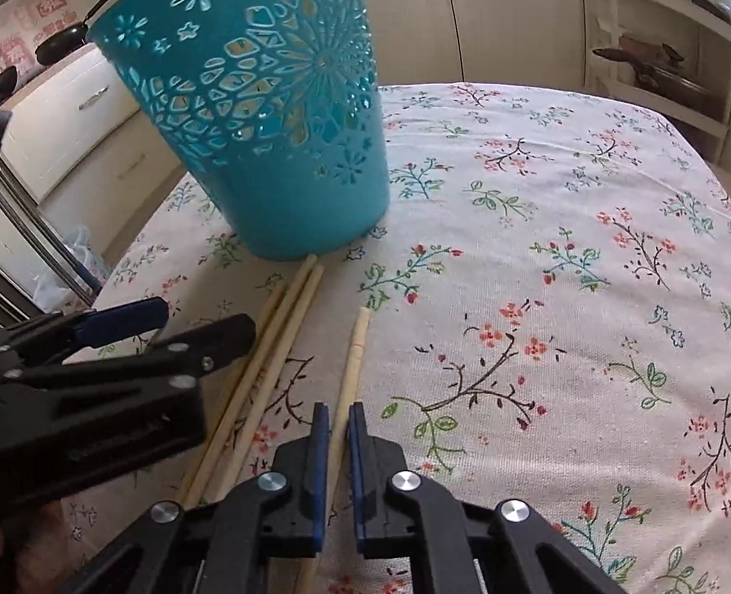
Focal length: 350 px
Can you tell if the floral tablecloth near (566, 290) is more than 200 millimetres away from the camera? Yes or no? no
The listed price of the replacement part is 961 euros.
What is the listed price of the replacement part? The listed price of the replacement part is 961 euros.
I'm trying to figure out if the single chopstick near (353, 358) or pixel (547, 127) is closer to the camera. Which? the single chopstick near (353, 358)
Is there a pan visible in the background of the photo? Yes, a dark pan is visible in the background.
How far does the camera sit from pixel (56, 383)? ~68 millimetres
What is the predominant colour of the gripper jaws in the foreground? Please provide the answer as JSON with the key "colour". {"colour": "black"}
So how far away from us is the teal basket near (273, 121) in this picture? ~119 millimetres
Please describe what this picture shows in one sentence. The picture shows a dark gripper holding a thin wooden stick above a table covered with a floral cloth, with further sticks and a teal perforated container nearby.
